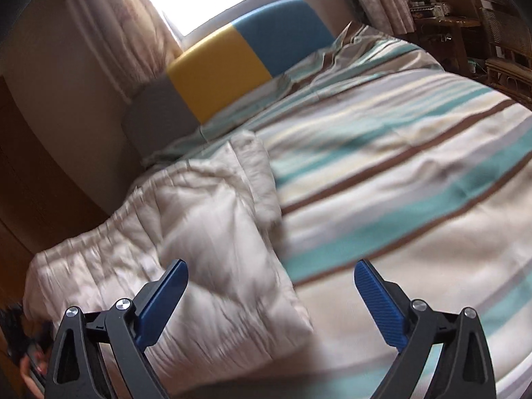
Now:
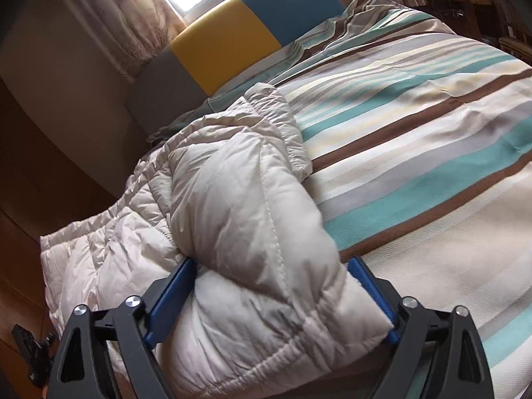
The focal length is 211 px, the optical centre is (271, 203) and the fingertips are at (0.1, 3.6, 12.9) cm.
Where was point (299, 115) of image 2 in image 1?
[277, 161]
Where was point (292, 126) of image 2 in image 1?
[267, 176]
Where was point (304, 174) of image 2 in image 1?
[271, 222]
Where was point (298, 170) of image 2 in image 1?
[266, 220]
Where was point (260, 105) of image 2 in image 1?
[241, 155]
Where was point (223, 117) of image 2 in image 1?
[205, 171]
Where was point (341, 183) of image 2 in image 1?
[304, 228]
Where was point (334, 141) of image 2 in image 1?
[302, 189]
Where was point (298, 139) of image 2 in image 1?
[271, 188]
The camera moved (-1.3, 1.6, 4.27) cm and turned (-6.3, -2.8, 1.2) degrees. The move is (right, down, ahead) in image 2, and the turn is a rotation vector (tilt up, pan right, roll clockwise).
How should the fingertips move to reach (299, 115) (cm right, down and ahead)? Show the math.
In image 1: (277, 161)
Lens distortion: too large to triangulate
Depth by eye ~ 24.2 cm
Right of the camera ~ 3.5 cm
Down from the camera ~ -10.9 cm
From the fingertips = (right, down, depth) - fingertips = (3.5, -10.9, 24.2) - (0.1, 3.6, 12.9) = (3.4, -14.5, 11.3) cm
Is that point where the fingertips would close? no
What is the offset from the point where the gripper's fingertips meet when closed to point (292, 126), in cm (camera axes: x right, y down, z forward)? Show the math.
In image 1: (267, 176)
Lens distortion: too large to triangulate
Depth by eye ~ 17.6 cm
Right of the camera ~ 1.9 cm
Down from the camera ~ -6.8 cm
From the fingertips = (right, down, depth) - fingertips = (1.9, -6.8, 17.6) - (0.1, 3.6, 12.9) = (1.8, -10.4, 4.7) cm
Is that point where the fingertips would close? no
